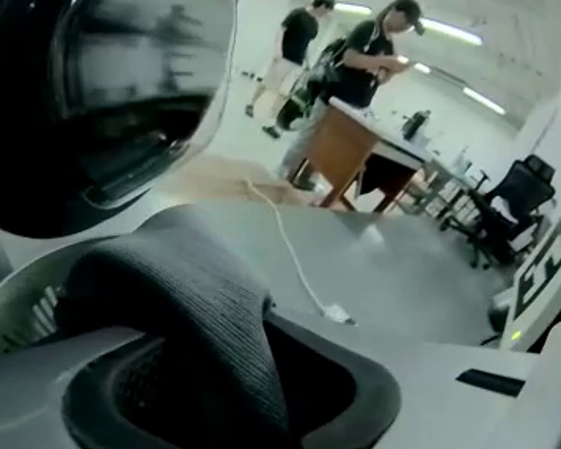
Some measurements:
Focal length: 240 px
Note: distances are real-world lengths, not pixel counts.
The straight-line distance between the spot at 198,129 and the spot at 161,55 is 7.0 in.
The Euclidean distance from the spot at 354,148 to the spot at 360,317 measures 29.1 in.
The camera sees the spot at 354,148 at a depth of 43.5 in.
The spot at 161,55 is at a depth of 7.2 in.
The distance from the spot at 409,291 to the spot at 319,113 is 41.9 in.
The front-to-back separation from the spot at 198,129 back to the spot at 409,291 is 27.7 in.
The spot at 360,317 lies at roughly 30.8 in from the camera.
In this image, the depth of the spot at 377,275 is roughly 40.4 in.
